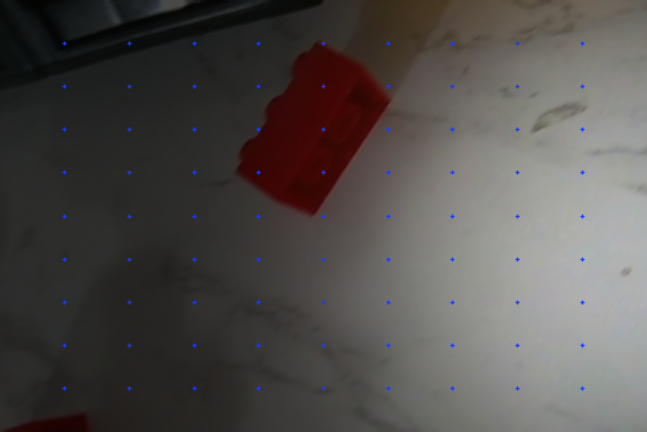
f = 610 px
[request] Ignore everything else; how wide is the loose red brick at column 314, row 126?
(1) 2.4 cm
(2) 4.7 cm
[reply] 2
